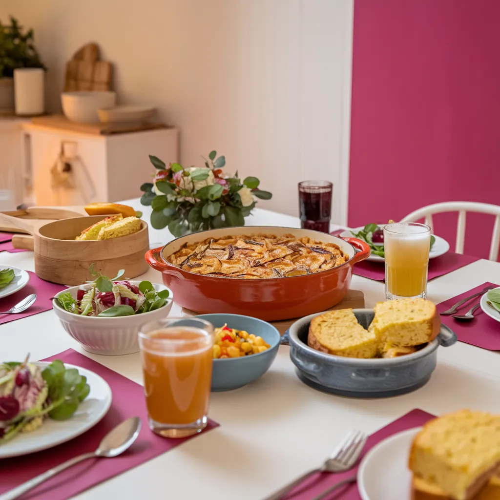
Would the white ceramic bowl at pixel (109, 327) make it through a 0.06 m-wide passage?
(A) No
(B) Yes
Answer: (A)
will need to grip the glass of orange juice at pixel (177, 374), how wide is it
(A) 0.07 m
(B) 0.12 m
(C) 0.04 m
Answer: (A)
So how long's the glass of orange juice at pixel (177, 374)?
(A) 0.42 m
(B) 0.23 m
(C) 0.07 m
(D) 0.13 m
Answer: (D)
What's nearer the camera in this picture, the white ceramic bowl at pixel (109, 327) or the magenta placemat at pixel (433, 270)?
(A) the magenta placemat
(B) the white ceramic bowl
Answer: (B)
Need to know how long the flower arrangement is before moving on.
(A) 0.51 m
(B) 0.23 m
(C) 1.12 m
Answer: (B)
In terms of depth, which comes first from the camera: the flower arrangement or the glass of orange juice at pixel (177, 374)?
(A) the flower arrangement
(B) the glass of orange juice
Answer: (B)
